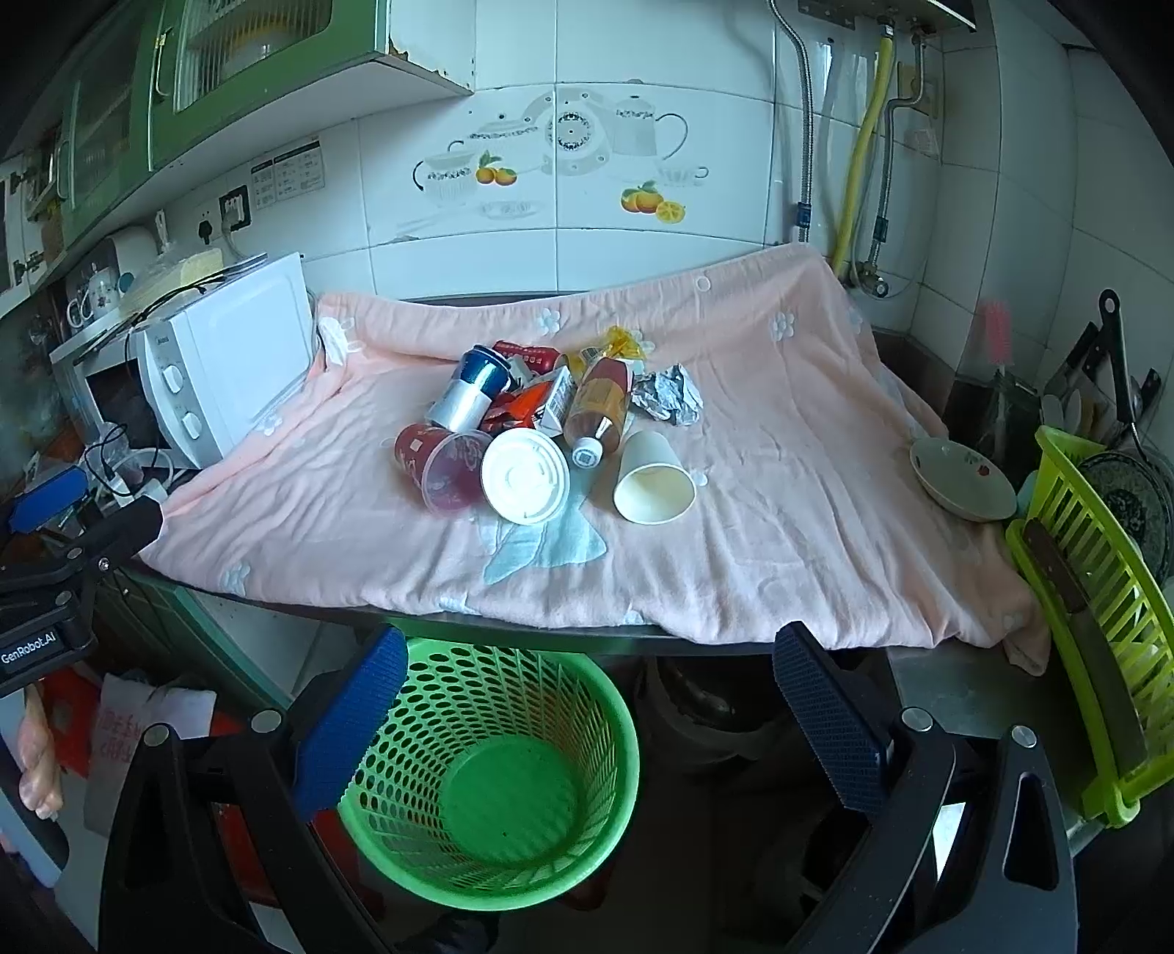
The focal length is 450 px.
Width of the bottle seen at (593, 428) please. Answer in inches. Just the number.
2.4
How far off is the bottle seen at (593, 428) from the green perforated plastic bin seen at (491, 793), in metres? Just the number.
0.477
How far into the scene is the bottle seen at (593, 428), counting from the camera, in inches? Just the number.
19.1
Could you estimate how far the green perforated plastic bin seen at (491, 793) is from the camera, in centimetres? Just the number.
48.9
